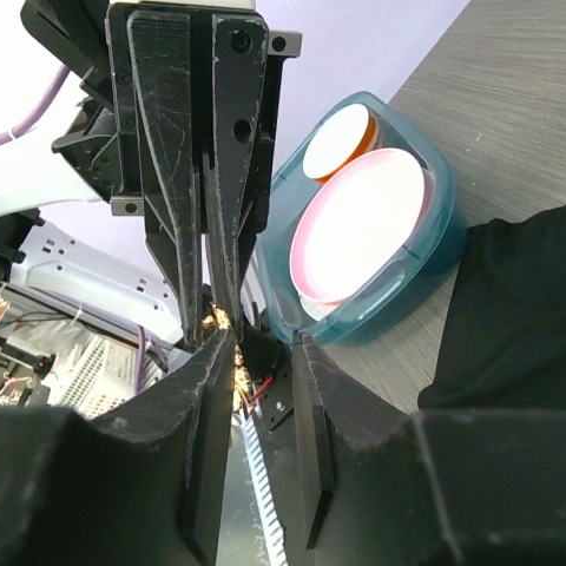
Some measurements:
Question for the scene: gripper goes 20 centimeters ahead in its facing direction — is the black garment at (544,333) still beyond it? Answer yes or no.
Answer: no
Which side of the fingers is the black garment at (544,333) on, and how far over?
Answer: 20.6 centimeters right, more or less.
